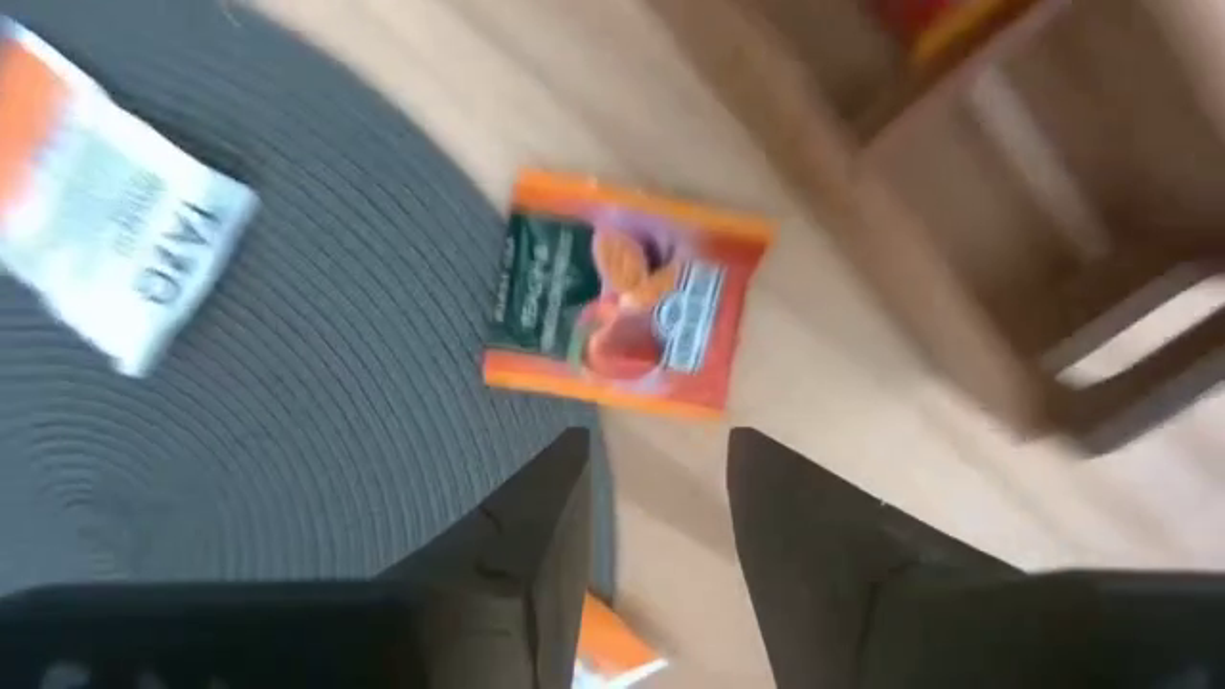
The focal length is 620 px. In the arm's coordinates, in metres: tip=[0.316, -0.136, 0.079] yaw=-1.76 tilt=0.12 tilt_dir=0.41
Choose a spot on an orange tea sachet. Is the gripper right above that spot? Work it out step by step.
Orange tea sachet: pixel (632, 261)
Going straight down, the gripper lands at: (659, 338)
Gap right in the picture ≈ -0.010 m
Gap up in the picture ≈ 0.024 m
Picture right, in the arm's axes = (cos(yaw), sin(yaw)) = (cos(-1.76), sin(-1.76)) = (-0.188, -0.982)
Picture up, in the arm's axes = (-sin(yaw), cos(yaw)) = (0.982, -0.188)
Move = gap right × picture right + gap up × picture up = -0.010 × (-0.188, -0.982) + 0.024 × (0.982, -0.188) = (0.025, 0.005) m
New position = tip + move = (0.316, -0.136) + (0.025, 0.005) = (0.341, -0.131) m
Length of the move = √(0.025² + 0.005²) = 0.025 m
Lined up (within 0.02 m)? 0.025 ≥ 0.02, so no
